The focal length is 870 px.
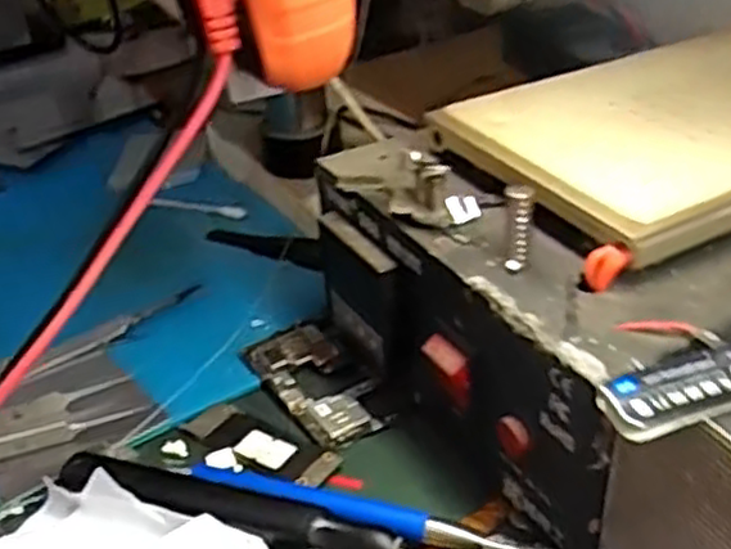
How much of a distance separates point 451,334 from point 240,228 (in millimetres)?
214

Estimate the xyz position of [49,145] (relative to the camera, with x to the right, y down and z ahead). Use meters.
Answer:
(-0.190, -0.076, 0.555)

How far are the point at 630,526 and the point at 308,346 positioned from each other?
17.2 centimetres

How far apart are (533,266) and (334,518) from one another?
104mm

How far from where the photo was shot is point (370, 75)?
0.595 meters

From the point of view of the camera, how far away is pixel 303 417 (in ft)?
1.101

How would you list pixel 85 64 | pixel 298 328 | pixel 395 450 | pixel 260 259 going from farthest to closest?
pixel 85 64, pixel 260 259, pixel 298 328, pixel 395 450

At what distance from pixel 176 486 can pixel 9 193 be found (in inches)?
11.25

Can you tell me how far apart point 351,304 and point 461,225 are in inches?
2.69

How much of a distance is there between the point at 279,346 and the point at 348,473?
0.075 metres

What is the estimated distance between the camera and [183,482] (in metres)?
0.299

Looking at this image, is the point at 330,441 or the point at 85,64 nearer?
the point at 330,441

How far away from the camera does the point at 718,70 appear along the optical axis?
344mm

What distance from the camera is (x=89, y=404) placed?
0.355 m

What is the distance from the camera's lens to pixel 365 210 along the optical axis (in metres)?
0.311

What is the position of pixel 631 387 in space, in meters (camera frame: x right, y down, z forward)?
(0.064, 0.027, 0.201)

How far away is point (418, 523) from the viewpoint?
11.01 inches

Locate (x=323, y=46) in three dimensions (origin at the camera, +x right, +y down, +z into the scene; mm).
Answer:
(-12, -67, 265)

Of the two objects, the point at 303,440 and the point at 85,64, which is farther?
the point at 85,64

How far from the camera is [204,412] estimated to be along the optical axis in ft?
1.128

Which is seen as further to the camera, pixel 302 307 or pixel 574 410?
pixel 302 307

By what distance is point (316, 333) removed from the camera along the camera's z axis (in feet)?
1.237

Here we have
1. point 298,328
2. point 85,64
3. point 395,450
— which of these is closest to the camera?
point 395,450
